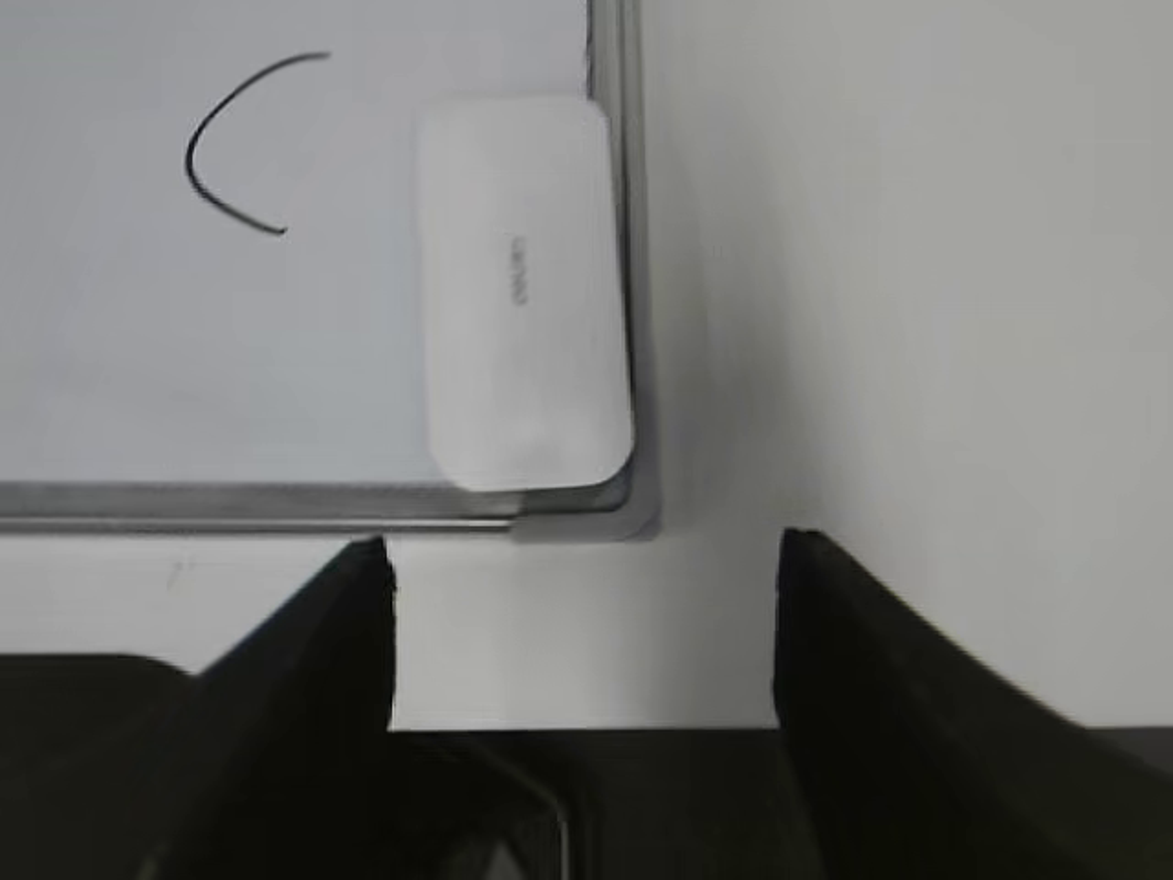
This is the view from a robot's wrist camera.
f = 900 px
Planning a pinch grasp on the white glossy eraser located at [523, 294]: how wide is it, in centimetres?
6

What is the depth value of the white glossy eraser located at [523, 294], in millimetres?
281

